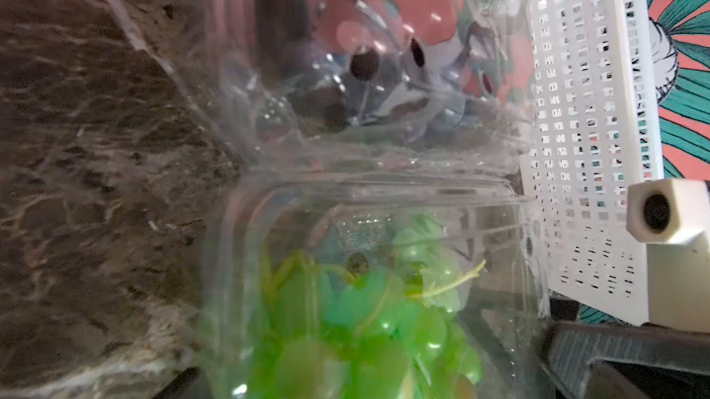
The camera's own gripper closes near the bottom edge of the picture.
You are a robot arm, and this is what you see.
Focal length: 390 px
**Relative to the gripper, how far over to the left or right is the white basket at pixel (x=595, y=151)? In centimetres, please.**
right 16.2

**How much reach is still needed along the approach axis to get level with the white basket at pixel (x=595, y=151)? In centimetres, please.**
21.8

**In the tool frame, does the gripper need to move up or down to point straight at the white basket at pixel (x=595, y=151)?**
down

